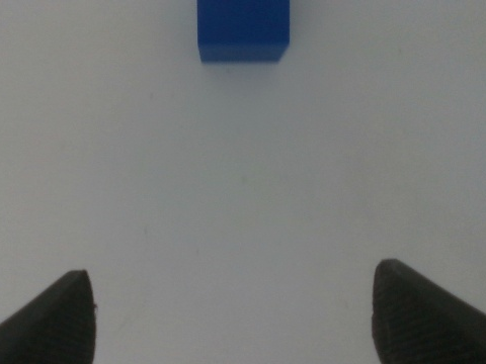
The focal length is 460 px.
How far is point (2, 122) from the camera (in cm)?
30.5
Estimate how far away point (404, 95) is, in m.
0.306
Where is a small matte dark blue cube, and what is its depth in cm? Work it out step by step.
Location: (244, 25)
Edge pixels: (197, 30), (289, 30)
Apparent span = 289 − 197 = 92 px
Actual span ≈ 5.0 cm
Distance from the camera = focal length × actual span / apparent span = 460 × 5.0 / 92 = 25.0 cm
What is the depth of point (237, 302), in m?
0.312
